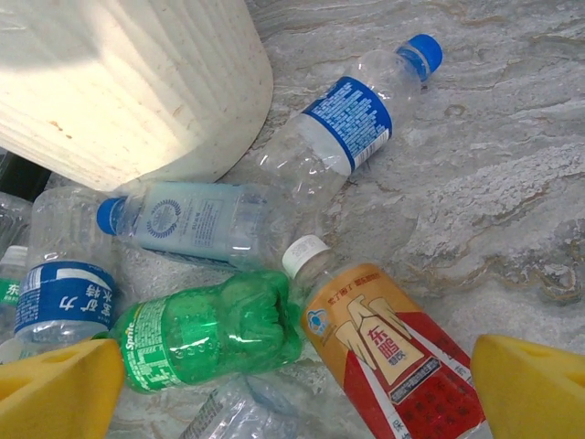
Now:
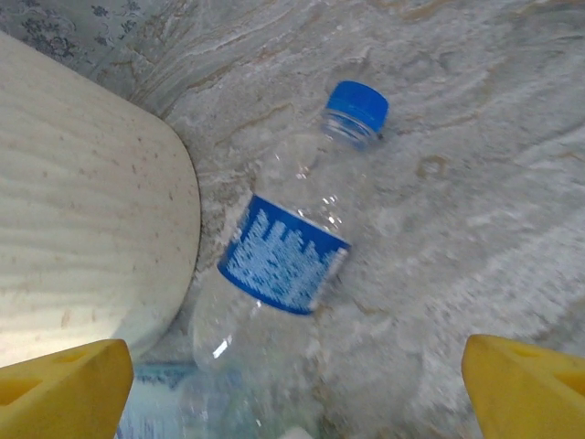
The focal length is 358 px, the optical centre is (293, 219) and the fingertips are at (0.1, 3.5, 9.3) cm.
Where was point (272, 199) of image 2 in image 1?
[356, 78]
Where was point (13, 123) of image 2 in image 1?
out of view
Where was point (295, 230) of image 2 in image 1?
[368, 98]
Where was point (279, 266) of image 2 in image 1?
[350, 116]
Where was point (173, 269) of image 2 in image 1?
[241, 133]
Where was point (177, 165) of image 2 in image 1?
[267, 69]
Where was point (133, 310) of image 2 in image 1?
[208, 143]
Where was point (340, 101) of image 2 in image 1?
[415, 42]
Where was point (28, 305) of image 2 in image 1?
[171, 80]
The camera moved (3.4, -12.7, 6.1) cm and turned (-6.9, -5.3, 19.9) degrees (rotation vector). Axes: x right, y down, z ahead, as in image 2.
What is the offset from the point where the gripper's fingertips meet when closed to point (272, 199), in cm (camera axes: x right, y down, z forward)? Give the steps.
Match in image 1: (356, 78)
Lens distortion: small
With the camera's turn undone = (356, 78) rotated by (6.9, 5.3, -19.9) degrees = (331, 3)
Disparity in y = 3 - 199 = -196 px
Pixels from centre = 3 - 219 = -216 px
Depth = (focal length * move down - pixels from centre * move ahead) / disparity = (358 * (-12.7) - (-216) * 6.1) / (-196) = (-4546.6 - (-1317.6)) / (-196) = -3229 / (-196) = 16.5 cm
Right of the camera = (x - centre x) * depth / focal length = (272 - 293) * 16.5 / 358 = -1.0 cm
Down from the camera = (y - centre y) * depth / focal length = (199 - 219) * 16.5 / 358 = -0.9 cm
Offset = (right, down, depth) - fingertips = (-1.0, -0.9, 16.5) - (0.1, 3.5, 9.3) = (-1.1, -4.4, 7.2) cm
Between the fingers? no
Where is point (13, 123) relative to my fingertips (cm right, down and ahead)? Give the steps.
Match in image 1: out of view, so can't triangulate
Depth ~ 15.8 cm
Right of the camera ~ -12.5 cm
Down from the camera ~ -4.3 cm
Offset = (right, down, depth) - fingertips = (-12.5, -4.3, 15.8) - (0.1, 3.5, 9.3) = (-12.6, -7.8, 6.5) cm
Between the fingers? no
